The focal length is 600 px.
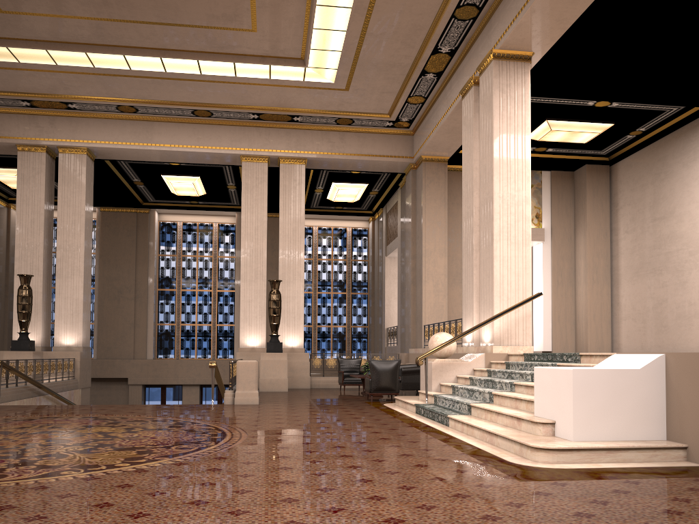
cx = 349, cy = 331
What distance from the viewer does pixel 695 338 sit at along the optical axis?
45.0ft

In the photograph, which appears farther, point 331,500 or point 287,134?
point 287,134

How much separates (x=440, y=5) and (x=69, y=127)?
10187 mm

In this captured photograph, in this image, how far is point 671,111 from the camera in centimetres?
1370

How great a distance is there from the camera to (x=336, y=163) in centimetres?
1708

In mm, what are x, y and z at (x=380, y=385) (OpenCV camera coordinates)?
(608, 1073, 11764)

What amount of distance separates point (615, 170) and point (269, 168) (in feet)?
32.3

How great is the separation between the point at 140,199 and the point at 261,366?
34.6 feet

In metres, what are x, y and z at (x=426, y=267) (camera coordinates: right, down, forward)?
(2.08, -1.73, 16.31)

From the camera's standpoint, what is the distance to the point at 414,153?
1689 centimetres

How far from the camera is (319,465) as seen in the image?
5041 mm

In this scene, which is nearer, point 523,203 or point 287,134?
point 523,203

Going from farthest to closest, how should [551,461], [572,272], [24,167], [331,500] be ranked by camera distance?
[572,272], [24,167], [551,461], [331,500]

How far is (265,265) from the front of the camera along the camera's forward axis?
54.0ft

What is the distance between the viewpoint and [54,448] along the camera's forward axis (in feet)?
19.4

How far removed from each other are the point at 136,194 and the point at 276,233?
17.0 feet

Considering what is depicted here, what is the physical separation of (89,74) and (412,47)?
7368 millimetres

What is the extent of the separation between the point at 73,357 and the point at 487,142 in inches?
448

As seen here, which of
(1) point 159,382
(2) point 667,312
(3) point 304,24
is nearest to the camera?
(3) point 304,24

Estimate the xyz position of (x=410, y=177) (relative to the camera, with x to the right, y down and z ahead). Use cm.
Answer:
(174, -438, 1718)

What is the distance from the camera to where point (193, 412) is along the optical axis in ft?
31.2

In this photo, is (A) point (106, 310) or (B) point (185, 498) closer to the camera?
(B) point (185, 498)

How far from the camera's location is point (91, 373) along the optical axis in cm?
2183
